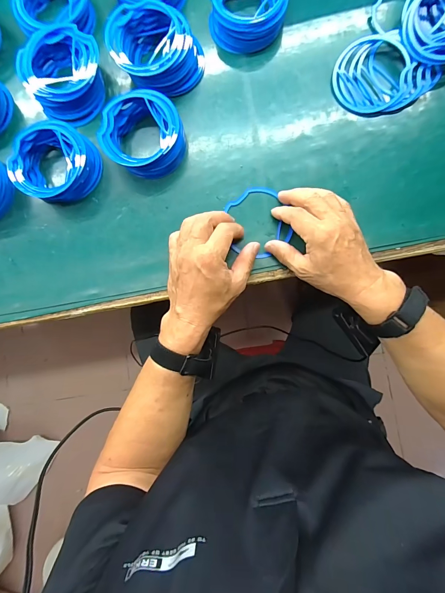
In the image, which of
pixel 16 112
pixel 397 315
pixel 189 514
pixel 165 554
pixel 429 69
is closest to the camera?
pixel 165 554

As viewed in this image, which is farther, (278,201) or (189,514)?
(278,201)

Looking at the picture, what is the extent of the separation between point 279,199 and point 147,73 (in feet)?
0.758

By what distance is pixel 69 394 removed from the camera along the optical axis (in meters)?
1.255

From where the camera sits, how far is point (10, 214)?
1.332 ft

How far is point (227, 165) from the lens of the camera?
390 mm

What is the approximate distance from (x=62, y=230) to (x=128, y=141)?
153 mm

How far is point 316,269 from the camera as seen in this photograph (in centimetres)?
32.8

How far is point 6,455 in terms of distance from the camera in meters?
1.038

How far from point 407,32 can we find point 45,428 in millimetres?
1557

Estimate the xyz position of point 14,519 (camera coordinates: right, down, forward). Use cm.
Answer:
(-79.2, 85.1, 110.3)

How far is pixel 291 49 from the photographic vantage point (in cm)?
39.6

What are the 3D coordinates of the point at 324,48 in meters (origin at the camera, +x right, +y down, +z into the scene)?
(0.139, -0.335, 0.392)

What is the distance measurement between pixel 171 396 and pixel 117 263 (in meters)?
0.188

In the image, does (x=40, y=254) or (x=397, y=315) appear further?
(x=40, y=254)

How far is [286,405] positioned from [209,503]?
16.4 centimetres

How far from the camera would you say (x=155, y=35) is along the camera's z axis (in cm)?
39.6

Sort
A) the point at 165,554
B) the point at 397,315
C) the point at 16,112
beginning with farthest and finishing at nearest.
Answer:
the point at 16,112 > the point at 397,315 > the point at 165,554

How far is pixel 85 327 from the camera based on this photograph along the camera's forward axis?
1273mm

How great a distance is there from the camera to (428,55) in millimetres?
362

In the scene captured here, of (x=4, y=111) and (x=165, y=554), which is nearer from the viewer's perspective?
(x=165, y=554)

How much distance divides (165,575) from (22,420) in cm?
127.9

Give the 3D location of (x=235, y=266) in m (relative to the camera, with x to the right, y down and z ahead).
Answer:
(0.016, -0.036, 0.353)
